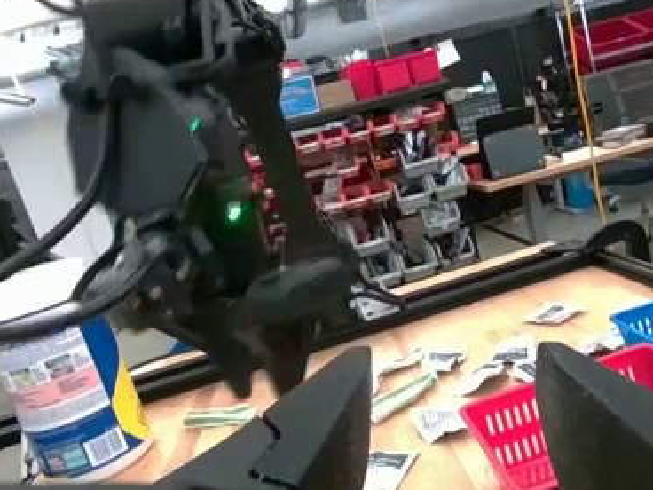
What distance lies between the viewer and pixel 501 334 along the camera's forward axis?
2.080ft

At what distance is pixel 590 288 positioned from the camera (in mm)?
683

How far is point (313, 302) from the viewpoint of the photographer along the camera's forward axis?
12.77 inches

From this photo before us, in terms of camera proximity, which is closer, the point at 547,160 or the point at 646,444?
the point at 646,444

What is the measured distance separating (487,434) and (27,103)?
5.56 m

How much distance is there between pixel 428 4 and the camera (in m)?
4.79

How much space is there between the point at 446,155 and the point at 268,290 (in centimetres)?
215.5

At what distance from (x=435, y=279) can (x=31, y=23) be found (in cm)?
488.5

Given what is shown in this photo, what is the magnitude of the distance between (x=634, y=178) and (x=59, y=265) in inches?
123.84

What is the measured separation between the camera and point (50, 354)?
55.8 centimetres

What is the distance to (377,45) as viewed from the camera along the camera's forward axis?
486.1cm

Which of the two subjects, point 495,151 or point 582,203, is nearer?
point 495,151

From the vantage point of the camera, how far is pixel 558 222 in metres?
3.55

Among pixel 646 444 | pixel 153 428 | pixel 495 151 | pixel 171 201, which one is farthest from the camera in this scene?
pixel 495 151

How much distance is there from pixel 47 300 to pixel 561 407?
55.7 centimetres

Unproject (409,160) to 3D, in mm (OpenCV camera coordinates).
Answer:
(340, -342, 2335)

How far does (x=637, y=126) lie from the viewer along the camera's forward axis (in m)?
2.41

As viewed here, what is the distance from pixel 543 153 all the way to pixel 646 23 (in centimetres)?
310.1

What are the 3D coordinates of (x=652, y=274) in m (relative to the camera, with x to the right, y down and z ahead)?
(0.379, 0.034, 0.627)

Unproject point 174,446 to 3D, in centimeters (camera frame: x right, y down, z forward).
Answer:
(-15.5, 20.8, 60.5)

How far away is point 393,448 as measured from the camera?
475mm

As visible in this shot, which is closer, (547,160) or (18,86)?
(547,160)

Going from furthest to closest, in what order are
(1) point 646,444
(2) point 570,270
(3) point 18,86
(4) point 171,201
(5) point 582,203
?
(3) point 18,86, (5) point 582,203, (2) point 570,270, (4) point 171,201, (1) point 646,444
